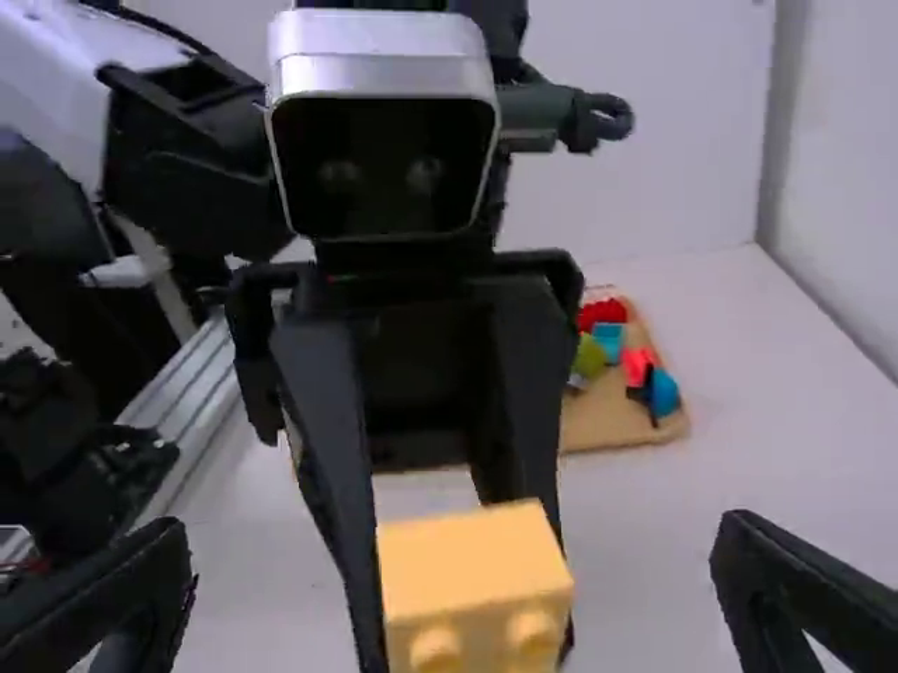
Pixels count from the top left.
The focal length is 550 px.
[request] pointing at the block: required horizontal and vertical move
[reply] 0.4 cm to the right, 0.2 cm down
[request] In this picture, how far from the camera is the block?
[reply] 9.1 cm
